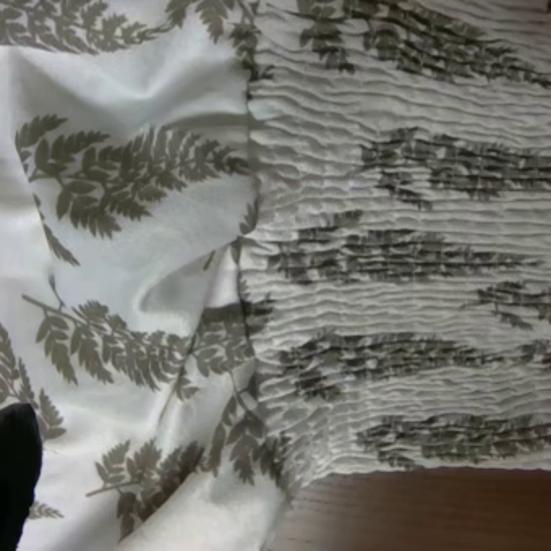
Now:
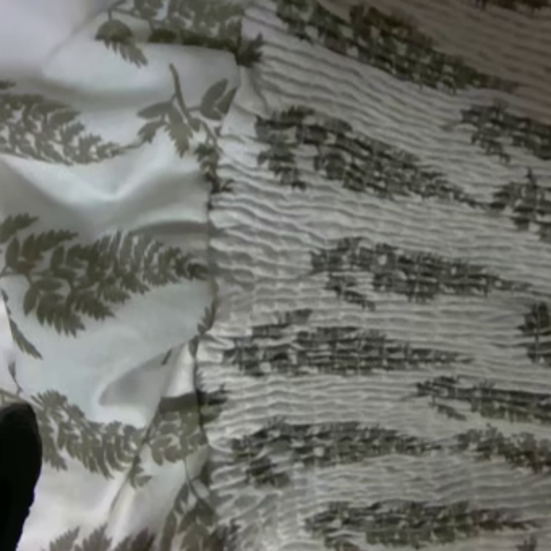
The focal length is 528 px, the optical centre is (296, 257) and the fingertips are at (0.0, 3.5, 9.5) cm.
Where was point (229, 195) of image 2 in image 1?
[269, 82]
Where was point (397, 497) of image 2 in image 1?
[455, 410]
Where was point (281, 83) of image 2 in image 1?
out of view
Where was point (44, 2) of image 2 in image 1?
out of view
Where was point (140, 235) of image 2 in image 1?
[174, 129]
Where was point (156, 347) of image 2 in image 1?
[196, 248]
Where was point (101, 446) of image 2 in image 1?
[145, 358]
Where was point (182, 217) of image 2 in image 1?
[219, 109]
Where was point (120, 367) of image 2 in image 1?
[160, 269]
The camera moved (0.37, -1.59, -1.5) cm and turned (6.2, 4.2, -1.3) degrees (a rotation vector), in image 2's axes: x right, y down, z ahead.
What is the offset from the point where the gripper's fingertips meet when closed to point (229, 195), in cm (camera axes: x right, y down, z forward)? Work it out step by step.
Match in image 1: (269, 82)
Lens distortion: small
Corrected for the turn = (269, 82) rotated by (-6.2, -4.2, 1.3) degrees = (235, 142)
Disparity in y = 142 − 195 = -53 px
Pixels from centre = 142 − 257 = -115 px
Depth = (focal length × move down − pixels from centre × move ahead) ÷ disparity = (528 × (-1.59) − (-115) × (-1.5)) ÷ (-53) = (-839.52 − 172.5) ÷ (-53) = -1012.02 ÷ (-53) = 19.1 cm
Right of the camera = (x − centre x) × depth ÷ focal length = (229 − 296) × 19.1 ÷ 528 = -2.4 cm
Down from the camera = (y − centre y) × depth ÷ focal length = (195 − 257) × 19.1 ÷ 528 = -2.2 cm
Offset = (right, down, depth) − fingertips = (-2.4, -2.2, 19.1) − (0.0, 3.5, 9.5) = (-2.4, -5.7, 9.6) cm
Is that point where the fingertips would close? no
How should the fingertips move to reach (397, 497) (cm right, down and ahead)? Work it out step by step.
Match in image 1: (455, 410)
Lens distortion: small
Corrected for the turn = (455, 410) rotated by (-6.2, -4.2, 1.3) degrees = (415, 474)
Disparity in y = 474 − 497 = -23 px
Pixels from centre = 474 − 257 = 217 px
Depth = (focal length × move down − pixels from centre × move ahead) ÷ disparity = (528 × (-1.59) − 217 × (-1.5)) ÷ (-23) = (-839.52 − (-325.5)) ÷ (-23) = -514.02 ÷ (-23) = 22.3 cm
Right of the camera = (x − centre x) × depth ÷ focal length = (397 − 296) × 22.3 ÷ 528 = 4.3 cm
Down from the camera = (y − centre y) × depth ÷ focal length = (497 − 257) × 22.3 ÷ 528 = 10.1 cm
Offset = (right, down, depth) − fingertips = (4.3, 10.1, 22.3) − (0.0, 3.5, 9.5) = (4.3, 6.6, 12.8) cm
Is that point where the fingertips would close? no
